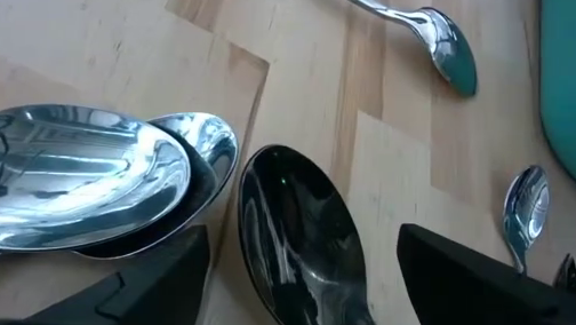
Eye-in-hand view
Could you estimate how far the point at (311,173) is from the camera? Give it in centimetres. 12.1 centimetres
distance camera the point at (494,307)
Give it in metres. 0.069 metres
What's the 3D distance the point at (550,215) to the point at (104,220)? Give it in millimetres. 235 millimetres
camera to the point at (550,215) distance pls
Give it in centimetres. 21.7 centimetres
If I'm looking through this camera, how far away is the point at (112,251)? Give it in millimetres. 87 millimetres
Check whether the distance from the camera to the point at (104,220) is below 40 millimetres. no
